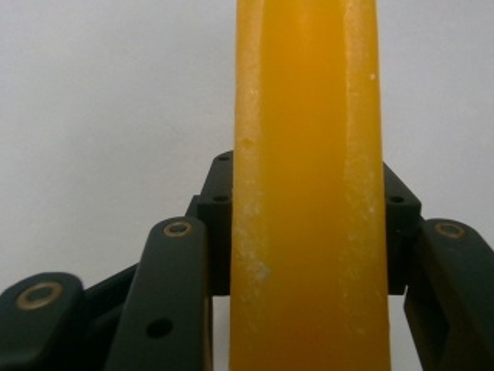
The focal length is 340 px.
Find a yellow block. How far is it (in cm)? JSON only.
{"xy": [307, 289], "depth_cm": 7.0}
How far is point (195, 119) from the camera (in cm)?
17.0
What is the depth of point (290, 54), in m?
0.08
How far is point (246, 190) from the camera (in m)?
0.07
